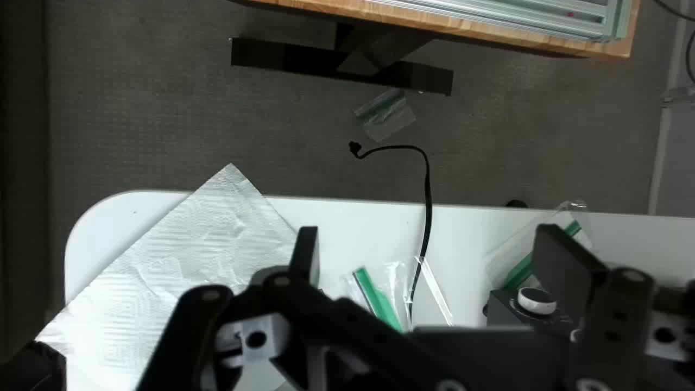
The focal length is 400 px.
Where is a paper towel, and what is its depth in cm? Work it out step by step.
Position in the image: (189, 245)
Edge pixels: (66, 369), (269, 203)
Size in pixels = √((269 − 66)² + (369 − 203)²) = 262 px
Real size ≈ 27.6 cm
Depth = focal length × real size / size in pixels = 400 × 27.6 / 262 = 42.1 cm
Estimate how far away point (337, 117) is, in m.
1.236
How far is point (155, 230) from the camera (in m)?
0.436
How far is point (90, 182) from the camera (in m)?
1.125
